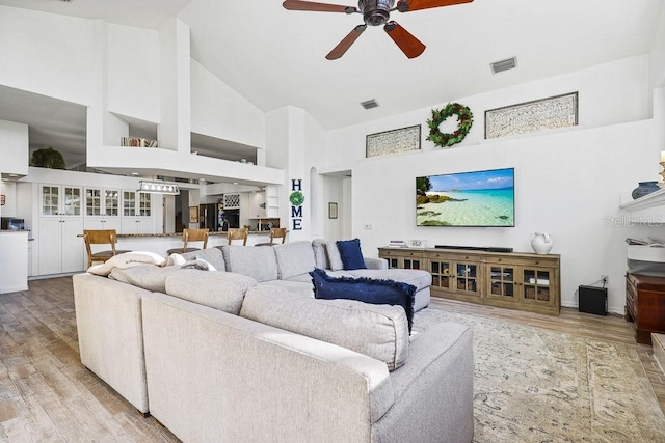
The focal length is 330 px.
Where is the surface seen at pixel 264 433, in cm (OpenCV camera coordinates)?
(-23, 72, 112)

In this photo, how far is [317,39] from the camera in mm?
5141

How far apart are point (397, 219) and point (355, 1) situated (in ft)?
11.4

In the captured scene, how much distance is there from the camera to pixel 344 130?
7211 mm

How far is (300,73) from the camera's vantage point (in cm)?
591

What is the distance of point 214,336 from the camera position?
1307 mm

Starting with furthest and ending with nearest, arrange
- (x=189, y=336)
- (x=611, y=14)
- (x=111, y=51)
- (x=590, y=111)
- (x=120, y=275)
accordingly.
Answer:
(x=111, y=51), (x=590, y=111), (x=611, y=14), (x=120, y=275), (x=189, y=336)

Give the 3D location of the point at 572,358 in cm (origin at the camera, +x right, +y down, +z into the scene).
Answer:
(193, 111, 266)

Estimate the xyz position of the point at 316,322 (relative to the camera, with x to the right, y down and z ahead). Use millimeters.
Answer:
(-57, 358, 1170)

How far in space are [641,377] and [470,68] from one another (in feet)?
13.9

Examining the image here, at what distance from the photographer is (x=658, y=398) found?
2.04 metres

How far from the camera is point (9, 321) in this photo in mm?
3713

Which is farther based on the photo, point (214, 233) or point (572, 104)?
point (214, 233)

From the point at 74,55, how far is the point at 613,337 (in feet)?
24.6

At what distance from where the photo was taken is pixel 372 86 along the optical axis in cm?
581

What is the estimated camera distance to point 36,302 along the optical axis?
4602 millimetres

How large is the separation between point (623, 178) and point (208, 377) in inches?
196

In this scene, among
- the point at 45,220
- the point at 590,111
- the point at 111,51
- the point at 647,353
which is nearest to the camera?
the point at 647,353

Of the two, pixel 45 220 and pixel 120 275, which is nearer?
pixel 120 275

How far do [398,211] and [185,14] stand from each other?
4847mm

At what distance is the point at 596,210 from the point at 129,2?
23.1 ft

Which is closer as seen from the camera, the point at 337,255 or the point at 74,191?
the point at 337,255

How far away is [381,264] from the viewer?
15.0 feet
